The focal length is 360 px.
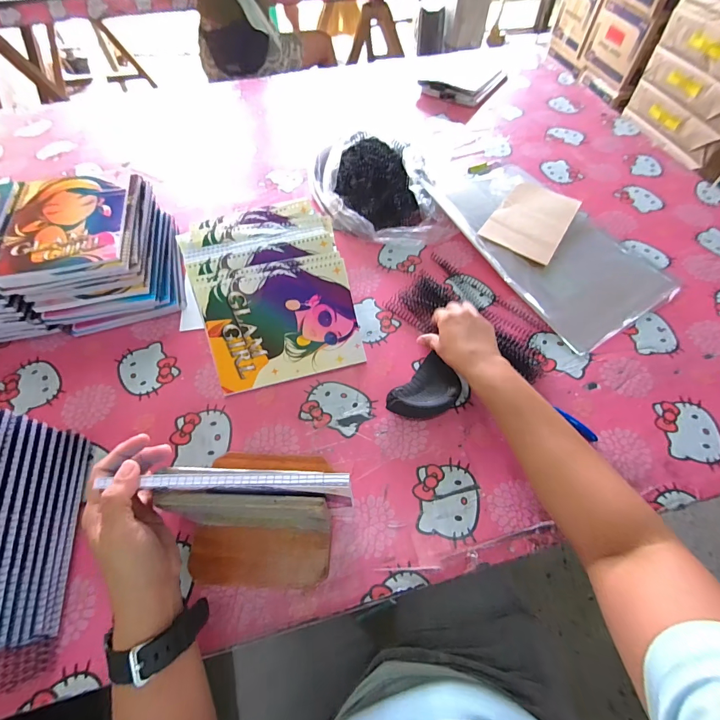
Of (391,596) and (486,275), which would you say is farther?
(486,275)

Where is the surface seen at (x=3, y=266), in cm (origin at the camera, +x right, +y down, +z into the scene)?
(-44.3, -11.6, 44.8)

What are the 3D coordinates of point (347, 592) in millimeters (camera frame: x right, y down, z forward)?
(-13, 237, 369)

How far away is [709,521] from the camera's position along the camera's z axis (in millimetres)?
1177

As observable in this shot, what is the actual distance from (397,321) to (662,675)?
1.407 feet

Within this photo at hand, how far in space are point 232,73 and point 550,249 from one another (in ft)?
4.795

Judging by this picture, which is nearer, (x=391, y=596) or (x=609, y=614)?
(x=609, y=614)

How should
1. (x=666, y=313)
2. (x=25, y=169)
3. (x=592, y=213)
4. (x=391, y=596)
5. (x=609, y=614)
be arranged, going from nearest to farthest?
(x=609, y=614)
(x=391, y=596)
(x=666, y=313)
(x=592, y=213)
(x=25, y=169)

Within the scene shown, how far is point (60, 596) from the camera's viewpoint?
0.363 m

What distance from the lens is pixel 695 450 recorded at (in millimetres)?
434

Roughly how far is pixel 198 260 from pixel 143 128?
29.55 inches

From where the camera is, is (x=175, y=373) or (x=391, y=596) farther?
(x=175, y=373)

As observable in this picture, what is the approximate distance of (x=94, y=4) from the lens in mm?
1434

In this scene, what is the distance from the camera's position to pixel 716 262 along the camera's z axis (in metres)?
0.608

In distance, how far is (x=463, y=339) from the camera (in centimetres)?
42.7

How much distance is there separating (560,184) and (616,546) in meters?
0.686

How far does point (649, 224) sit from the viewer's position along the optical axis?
0.655 m

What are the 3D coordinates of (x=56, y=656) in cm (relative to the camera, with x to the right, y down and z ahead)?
(-28.9, 28.2, 34.4)

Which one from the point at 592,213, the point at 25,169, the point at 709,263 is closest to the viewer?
the point at 709,263

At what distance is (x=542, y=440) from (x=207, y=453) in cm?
38.0

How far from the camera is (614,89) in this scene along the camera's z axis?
6.209ft

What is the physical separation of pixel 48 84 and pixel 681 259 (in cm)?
255.5

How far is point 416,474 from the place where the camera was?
1.411 feet
